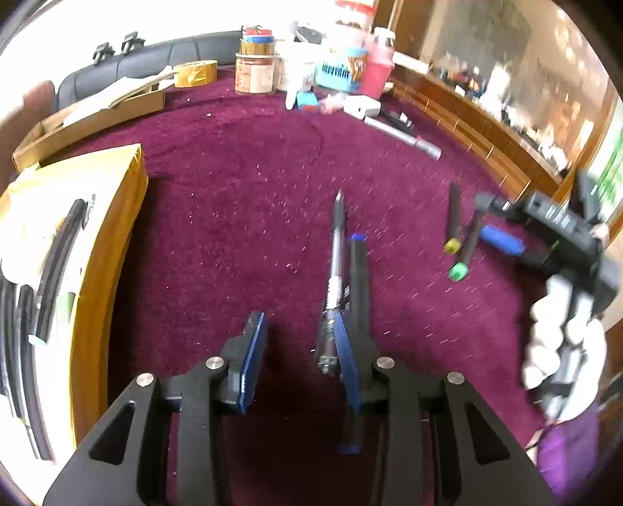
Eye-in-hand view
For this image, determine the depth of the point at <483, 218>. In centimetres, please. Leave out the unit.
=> 25.1
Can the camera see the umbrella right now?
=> No
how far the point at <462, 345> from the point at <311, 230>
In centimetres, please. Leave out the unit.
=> 15.2
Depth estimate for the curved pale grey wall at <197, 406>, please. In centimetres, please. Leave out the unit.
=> Not in this picture
